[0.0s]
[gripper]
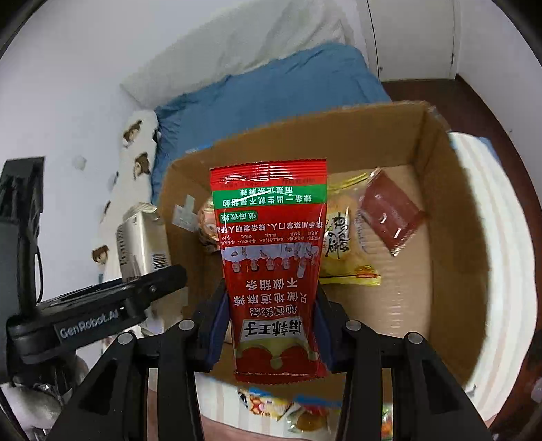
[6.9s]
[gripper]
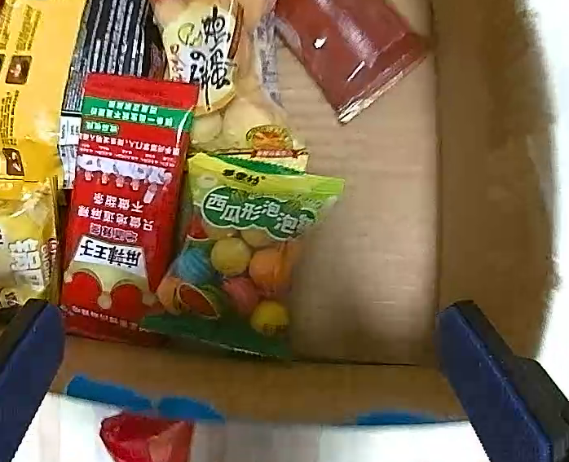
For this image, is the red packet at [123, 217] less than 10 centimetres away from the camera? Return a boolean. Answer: False
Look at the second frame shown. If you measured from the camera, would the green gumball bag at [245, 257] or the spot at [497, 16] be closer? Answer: spot at [497, 16]
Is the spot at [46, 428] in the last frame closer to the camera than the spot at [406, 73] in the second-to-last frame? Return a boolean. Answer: True
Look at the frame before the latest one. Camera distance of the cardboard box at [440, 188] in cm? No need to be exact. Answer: 17
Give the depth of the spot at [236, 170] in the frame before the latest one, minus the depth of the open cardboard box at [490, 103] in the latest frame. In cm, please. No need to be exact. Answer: -10
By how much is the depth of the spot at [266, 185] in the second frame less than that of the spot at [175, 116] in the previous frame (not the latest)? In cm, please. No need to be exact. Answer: 99
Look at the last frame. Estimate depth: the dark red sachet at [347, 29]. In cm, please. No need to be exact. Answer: 25
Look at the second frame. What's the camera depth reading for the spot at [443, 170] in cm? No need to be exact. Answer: 24
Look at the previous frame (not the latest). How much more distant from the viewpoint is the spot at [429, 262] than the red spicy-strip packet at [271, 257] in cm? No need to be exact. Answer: 10
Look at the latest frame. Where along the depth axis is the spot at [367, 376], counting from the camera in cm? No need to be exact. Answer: 20
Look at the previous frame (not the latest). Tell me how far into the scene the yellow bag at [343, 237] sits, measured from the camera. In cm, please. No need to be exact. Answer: 20
